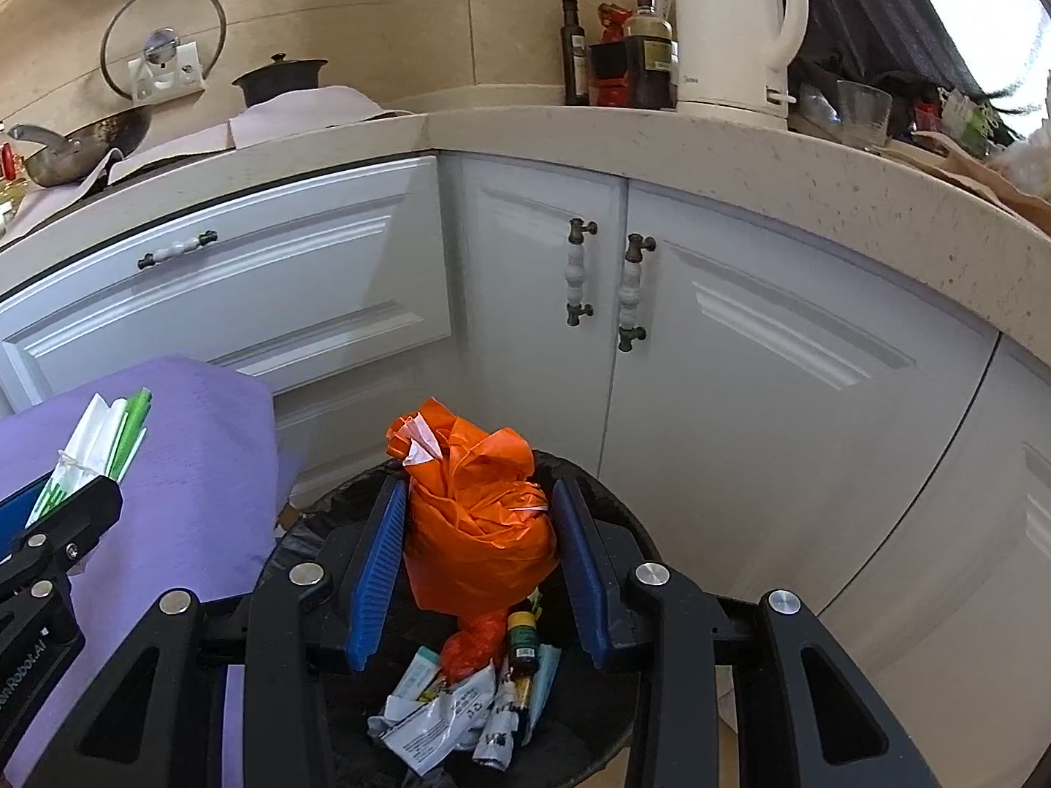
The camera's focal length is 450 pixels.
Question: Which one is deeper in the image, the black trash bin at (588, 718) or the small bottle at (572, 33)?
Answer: small bottle

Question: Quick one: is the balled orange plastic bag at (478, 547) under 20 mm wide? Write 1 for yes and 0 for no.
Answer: 0

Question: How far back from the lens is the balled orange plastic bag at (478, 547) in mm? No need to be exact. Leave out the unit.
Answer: 98

